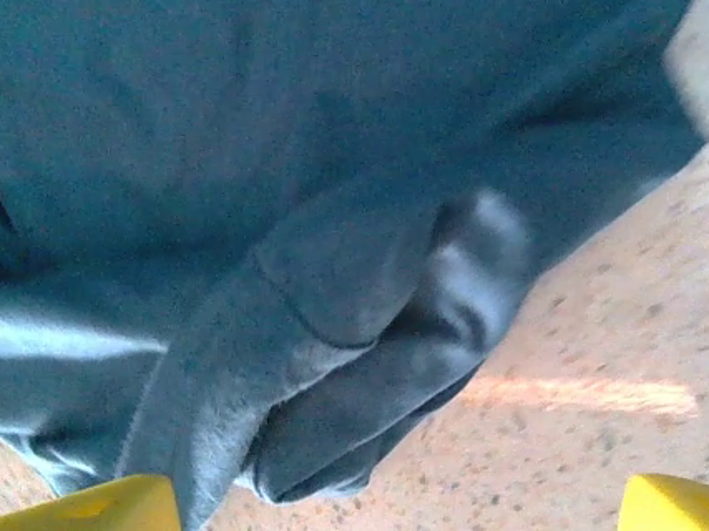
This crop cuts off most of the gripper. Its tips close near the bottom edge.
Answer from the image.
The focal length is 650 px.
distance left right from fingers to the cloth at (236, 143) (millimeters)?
48 millimeters left, roughly.
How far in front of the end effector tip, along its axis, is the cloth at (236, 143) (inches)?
5.0 inches.
